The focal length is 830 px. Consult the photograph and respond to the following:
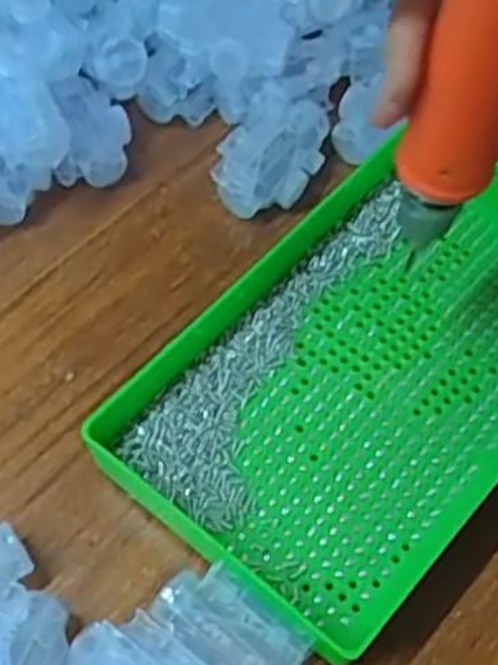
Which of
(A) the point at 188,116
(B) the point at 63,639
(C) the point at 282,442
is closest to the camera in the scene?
(B) the point at 63,639

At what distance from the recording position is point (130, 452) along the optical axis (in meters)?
0.364

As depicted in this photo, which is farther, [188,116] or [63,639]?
[188,116]

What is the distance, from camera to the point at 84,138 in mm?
456

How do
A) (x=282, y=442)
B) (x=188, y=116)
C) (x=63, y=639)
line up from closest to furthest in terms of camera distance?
(x=63, y=639)
(x=282, y=442)
(x=188, y=116)

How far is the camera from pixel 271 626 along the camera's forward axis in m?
0.314

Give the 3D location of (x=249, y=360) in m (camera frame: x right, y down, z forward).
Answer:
(0.000, 0.014, 0.394)

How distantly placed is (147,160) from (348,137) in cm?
11.1

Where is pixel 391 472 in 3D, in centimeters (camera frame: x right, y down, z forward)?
(6.4, 6.3, 36.8)

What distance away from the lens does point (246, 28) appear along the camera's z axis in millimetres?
460

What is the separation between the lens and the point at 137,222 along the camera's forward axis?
457 millimetres

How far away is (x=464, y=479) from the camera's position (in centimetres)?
36.6

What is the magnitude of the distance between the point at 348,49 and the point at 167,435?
0.257 meters

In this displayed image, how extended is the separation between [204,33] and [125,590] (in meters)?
0.287

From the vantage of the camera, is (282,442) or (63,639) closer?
(63,639)

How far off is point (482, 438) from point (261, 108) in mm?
209

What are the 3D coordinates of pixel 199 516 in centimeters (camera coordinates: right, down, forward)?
(-2.2, 8.0, 35.1)

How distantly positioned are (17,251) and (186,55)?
0.446 feet

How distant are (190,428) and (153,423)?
1.7cm

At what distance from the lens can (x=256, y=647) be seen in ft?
1.020

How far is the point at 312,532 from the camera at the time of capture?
35.2 centimetres

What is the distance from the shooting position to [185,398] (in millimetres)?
380
